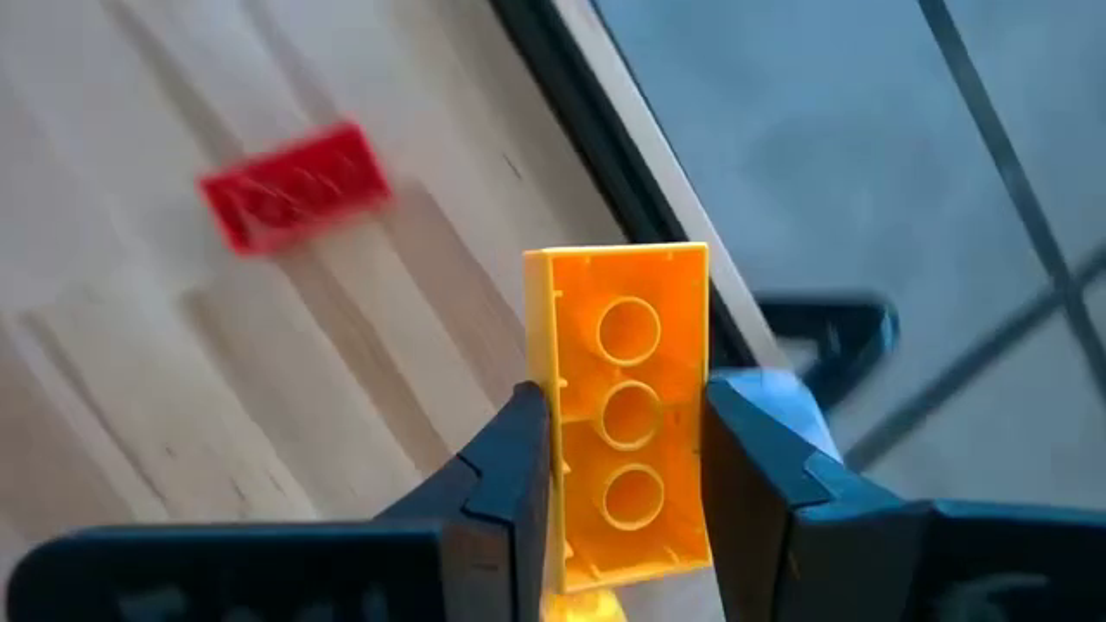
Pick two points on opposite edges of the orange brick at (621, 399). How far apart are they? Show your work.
Actual size ≈ 5.9 cm
Endpoints: (615, 248), (629, 582)
Apparent size = √((629 - 615)² + (582 - 248)²) = 334 px
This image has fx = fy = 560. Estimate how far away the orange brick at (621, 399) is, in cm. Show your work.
Distance = focal length × actual size / apparent size = 560 × 5.9 / 334 = 9.9 cm
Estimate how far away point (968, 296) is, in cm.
144.2
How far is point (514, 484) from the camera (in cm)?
6.7
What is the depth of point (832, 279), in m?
1.343
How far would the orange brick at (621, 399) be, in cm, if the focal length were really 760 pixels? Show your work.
Distance = focal length × actual size / apparent size = 760 × 5.9 / 334 = 13.4 cm
